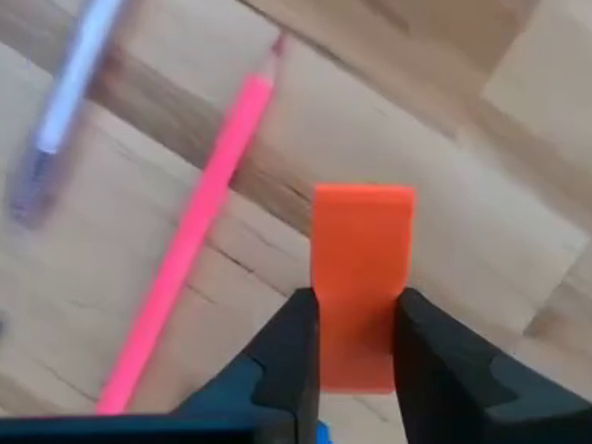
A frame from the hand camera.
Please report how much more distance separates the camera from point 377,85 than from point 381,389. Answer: 3.2 cm
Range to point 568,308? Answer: 14.0 cm
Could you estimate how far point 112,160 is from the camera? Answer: 14.4 cm
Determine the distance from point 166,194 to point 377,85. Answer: 6.6 cm
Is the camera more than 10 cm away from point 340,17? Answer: yes
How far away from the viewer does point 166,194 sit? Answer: 14.4 cm
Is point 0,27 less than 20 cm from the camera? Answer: yes
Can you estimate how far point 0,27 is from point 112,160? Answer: 4.7 cm
